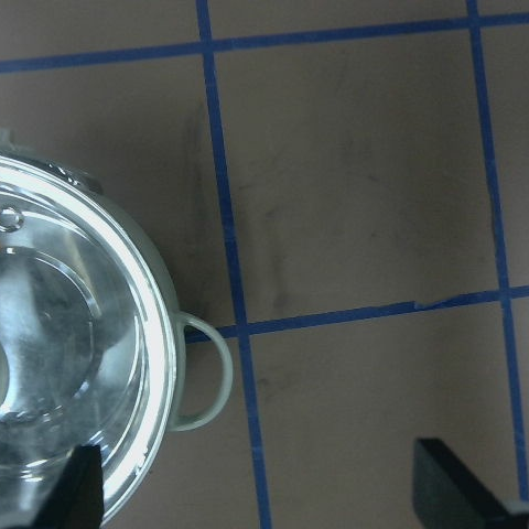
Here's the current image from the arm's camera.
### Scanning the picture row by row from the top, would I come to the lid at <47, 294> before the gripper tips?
yes

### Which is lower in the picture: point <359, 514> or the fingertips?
point <359, 514>

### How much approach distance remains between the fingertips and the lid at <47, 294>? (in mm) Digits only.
186

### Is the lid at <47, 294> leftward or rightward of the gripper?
left

